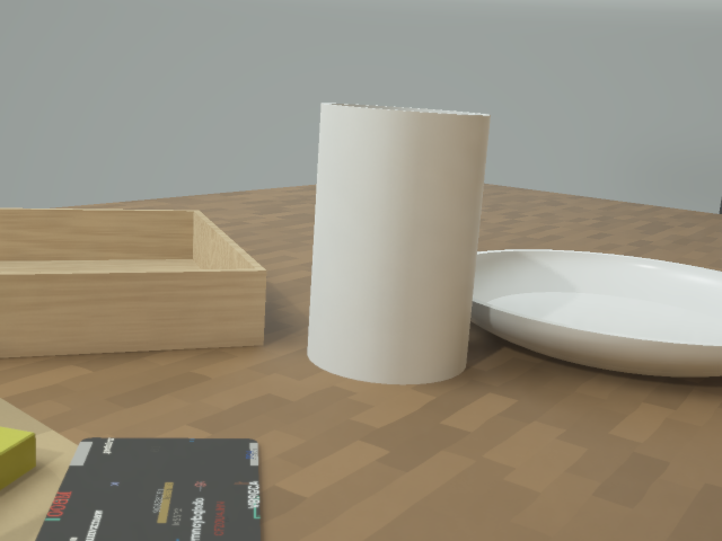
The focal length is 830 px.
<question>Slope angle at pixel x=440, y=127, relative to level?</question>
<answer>Roughly 90 deg.</answer>
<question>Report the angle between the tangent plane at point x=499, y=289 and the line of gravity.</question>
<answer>Roughly 63 deg.</answer>
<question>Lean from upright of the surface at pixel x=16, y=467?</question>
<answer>Roughly 0 deg.</answer>
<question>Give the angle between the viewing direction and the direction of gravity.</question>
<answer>Roughly 78 deg.</answer>
